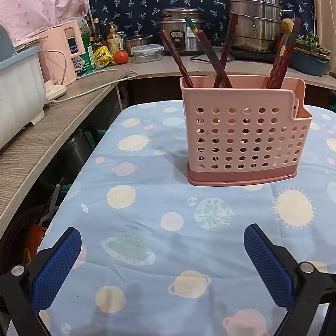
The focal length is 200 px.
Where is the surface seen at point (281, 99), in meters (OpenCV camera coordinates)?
(0.134, -0.081, 0.198)

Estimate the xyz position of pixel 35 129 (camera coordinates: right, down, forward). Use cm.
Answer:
(-29.9, -8.8, 37.5)

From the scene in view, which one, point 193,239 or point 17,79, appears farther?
point 17,79

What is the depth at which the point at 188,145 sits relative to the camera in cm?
26.3

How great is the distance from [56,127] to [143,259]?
1.038ft

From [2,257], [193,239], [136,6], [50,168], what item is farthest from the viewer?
[136,6]

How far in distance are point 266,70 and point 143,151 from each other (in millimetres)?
652

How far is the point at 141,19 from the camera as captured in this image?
0.998m

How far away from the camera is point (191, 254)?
0.707 ft

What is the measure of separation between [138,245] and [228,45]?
253 millimetres

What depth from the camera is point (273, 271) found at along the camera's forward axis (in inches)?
2.70

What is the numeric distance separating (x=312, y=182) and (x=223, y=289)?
0.221m

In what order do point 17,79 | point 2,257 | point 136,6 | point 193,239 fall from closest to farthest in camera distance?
point 193,239, point 17,79, point 2,257, point 136,6

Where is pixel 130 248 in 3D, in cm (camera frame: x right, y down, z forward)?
(-4.6, 9.8, 22.8)

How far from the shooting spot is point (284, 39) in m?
0.207

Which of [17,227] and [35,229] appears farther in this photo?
[17,227]

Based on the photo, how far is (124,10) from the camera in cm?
94.9

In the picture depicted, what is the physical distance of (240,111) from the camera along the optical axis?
0.215 metres

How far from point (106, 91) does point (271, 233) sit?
51.1 centimetres

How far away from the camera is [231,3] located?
65.1cm

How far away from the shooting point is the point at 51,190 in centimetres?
54.4

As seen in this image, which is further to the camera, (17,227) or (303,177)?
(17,227)

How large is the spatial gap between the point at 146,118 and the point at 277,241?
15.46 inches
